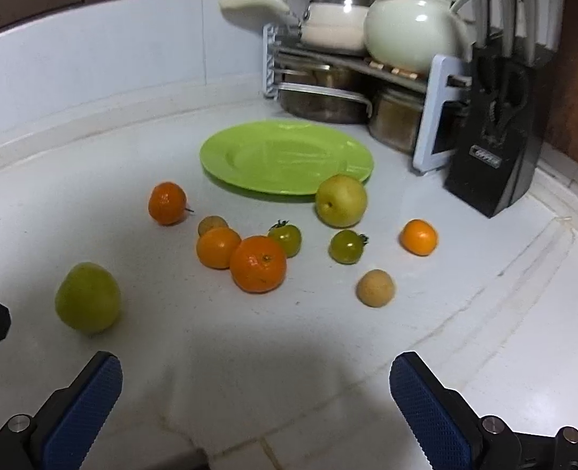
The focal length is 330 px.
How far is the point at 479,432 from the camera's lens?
2.48 inches

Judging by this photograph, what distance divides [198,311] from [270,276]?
59 millimetres

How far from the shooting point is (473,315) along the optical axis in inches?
9.59

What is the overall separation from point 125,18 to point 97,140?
235 millimetres

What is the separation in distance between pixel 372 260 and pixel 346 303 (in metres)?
0.060

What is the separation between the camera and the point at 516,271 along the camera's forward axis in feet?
0.956

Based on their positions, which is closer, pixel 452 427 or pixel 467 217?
pixel 452 427

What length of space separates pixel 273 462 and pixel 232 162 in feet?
1.146

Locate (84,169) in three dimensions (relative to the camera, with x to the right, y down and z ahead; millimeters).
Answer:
(-294, -100, 408)

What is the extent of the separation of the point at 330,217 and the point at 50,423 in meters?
0.281

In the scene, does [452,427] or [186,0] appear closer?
[452,427]

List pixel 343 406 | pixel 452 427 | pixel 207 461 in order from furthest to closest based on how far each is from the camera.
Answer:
pixel 343 406 > pixel 207 461 > pixel 452 427

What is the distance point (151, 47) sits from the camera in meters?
0.503

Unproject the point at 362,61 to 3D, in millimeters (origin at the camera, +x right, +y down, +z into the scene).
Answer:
(119, -271, 457)

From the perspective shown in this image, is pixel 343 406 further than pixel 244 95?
No

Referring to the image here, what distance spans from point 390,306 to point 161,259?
19.6cm

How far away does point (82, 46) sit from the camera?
1.395 feet

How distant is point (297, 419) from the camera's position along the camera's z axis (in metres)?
0.173

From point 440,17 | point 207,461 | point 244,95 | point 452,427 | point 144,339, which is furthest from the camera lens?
point 244,95

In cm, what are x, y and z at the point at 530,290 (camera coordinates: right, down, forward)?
(25.3, 5.1, 27.1)

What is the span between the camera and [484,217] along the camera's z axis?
1.216 ft

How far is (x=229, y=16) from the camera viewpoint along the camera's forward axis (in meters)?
0.546

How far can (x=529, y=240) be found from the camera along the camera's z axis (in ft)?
1.112
